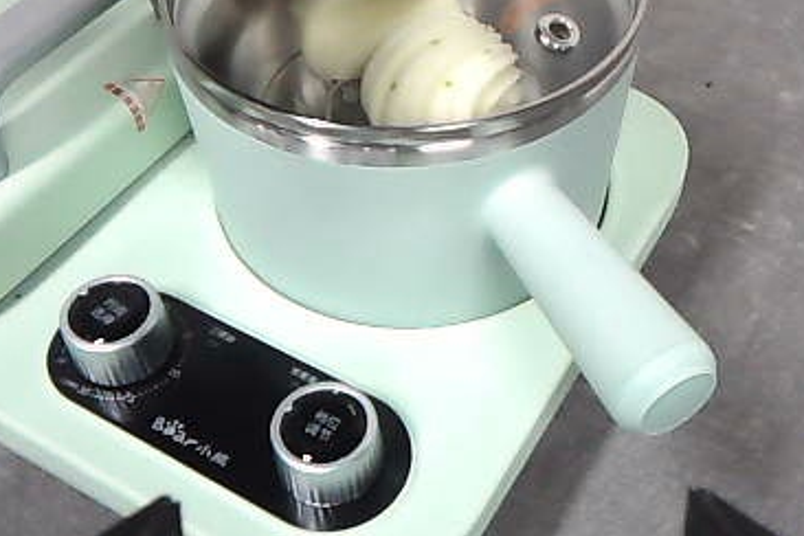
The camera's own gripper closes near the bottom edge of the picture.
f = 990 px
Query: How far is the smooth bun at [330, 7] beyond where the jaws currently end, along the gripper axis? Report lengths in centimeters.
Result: 26.2
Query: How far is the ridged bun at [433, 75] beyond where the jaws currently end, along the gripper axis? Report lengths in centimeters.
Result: 22.7
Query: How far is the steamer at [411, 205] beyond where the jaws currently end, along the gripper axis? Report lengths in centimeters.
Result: 17.9
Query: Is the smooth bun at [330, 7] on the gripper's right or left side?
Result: left
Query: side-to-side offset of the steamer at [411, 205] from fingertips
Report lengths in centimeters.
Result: left by 0.5
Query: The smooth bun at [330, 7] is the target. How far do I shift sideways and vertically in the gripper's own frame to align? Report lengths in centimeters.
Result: left by 3.5 / up by 3.8
